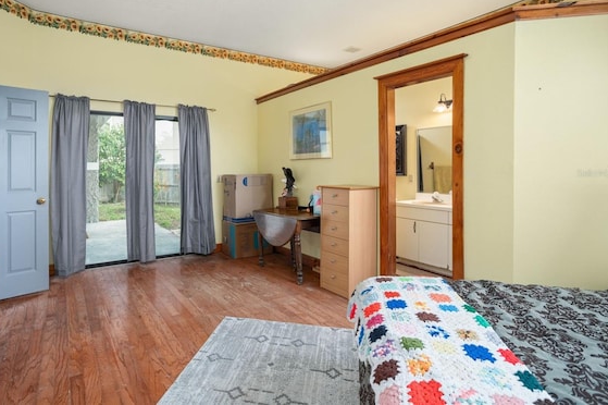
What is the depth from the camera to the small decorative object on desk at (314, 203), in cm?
357.4
